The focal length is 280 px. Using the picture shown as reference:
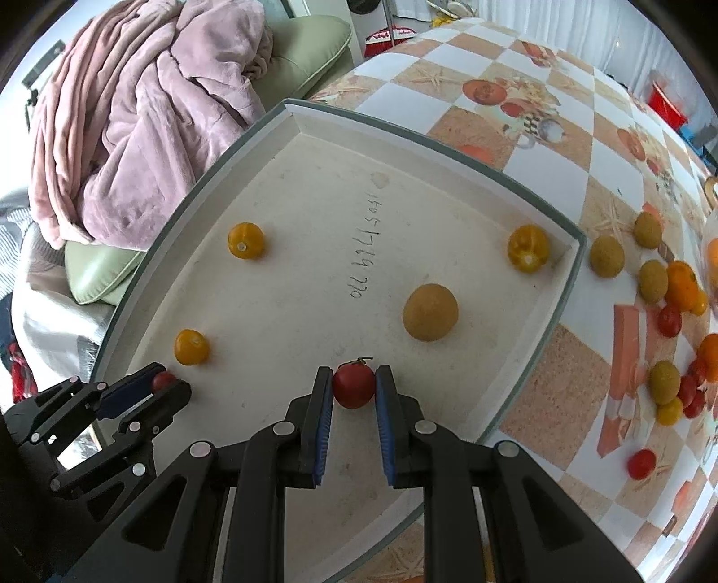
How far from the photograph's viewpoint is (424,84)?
0.606ft

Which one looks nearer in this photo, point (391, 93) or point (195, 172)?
point (391, 93)

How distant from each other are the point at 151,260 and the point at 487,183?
0.208m

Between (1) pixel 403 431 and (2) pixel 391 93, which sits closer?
(1) pixel 403 431

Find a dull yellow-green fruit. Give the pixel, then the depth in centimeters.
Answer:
(430,311), 11.2 centimeters

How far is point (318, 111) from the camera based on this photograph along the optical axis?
14.9 cm

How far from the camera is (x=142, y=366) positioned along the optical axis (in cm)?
16.4

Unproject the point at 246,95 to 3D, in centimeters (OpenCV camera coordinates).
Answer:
(-17.5, -34.8, 33.4)

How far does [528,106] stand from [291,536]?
374 mm

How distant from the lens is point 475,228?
138 millimetres

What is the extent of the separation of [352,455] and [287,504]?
5.2 centimetres

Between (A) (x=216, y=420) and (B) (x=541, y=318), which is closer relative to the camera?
(B) (x=541, y=318)

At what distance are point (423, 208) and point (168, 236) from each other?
0.536ft

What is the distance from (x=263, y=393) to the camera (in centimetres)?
13.9

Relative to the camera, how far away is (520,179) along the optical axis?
0.147 meters

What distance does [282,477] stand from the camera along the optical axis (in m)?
0.062

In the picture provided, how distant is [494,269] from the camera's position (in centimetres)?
13.1

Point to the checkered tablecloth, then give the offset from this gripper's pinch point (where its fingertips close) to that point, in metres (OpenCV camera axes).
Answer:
[516,148], offset (0.121, -0.154, 0.024)

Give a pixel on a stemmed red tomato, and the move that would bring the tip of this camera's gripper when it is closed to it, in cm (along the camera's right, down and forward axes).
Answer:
[354,385], offset (0.0, -0.3, -1.8)

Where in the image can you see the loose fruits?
[664, 287]

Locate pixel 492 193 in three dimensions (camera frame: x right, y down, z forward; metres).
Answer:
(0.073, -0.059, 0.121)
